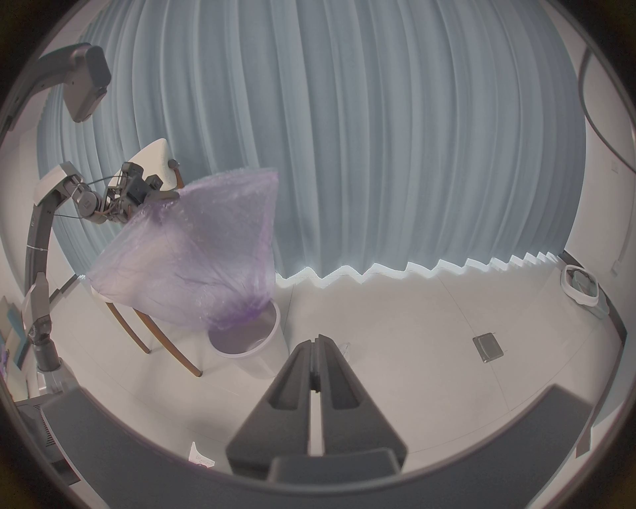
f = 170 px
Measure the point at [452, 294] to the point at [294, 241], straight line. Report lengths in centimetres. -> approximately 86.5 cm
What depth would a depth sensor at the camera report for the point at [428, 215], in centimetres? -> approximately 71.2 cm
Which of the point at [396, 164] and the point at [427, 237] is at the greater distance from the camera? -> the point at [427, 237]
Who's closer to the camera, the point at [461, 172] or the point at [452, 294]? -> the point at [461, 172]
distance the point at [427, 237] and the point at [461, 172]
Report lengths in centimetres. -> approximately 35.0 cm
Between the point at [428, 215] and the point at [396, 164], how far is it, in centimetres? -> approximately 29.0 cm
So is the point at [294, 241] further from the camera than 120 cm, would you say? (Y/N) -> N
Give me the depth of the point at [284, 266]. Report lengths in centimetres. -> approximately 92.2 cm
